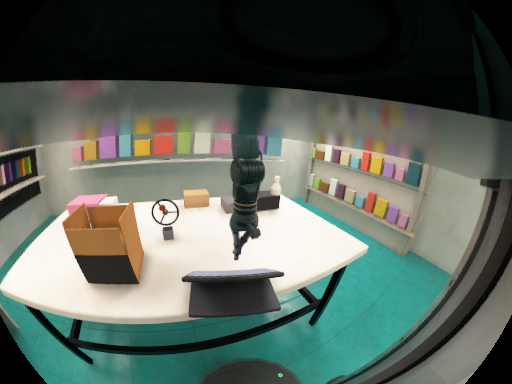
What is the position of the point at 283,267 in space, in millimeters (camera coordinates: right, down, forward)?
(105, 289, 605)

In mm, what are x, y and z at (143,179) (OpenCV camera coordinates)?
(-1903, -211, 2455)

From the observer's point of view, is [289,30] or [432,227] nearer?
[289,30]

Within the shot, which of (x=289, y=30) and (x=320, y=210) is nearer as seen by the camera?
(x=289, y=30)

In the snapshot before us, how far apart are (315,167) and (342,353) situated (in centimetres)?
326.1

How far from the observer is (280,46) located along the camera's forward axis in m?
0.10

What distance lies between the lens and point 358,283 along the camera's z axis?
1.37m

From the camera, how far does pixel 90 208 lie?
424 mm

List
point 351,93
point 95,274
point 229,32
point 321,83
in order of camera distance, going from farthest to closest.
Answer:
point 95,274, point 321,83, point 351,93, point 229,32

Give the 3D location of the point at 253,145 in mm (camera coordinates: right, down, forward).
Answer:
(-6, -107, 383)

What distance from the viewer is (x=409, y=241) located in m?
1.65

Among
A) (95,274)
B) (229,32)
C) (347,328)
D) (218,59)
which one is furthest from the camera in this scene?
(347,328)

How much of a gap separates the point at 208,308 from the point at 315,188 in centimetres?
342.0

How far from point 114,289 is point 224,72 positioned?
2.140ft

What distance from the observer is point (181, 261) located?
57.5 cm

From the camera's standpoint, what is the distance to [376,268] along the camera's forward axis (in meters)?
1.56

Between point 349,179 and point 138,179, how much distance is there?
3.63m

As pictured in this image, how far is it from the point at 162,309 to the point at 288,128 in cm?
54.1

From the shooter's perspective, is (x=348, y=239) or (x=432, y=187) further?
(x=432, y=187)

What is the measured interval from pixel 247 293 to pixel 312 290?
1.21 meters

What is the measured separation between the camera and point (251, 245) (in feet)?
2.42

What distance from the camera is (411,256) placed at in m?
1.67

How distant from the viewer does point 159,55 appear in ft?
0.35
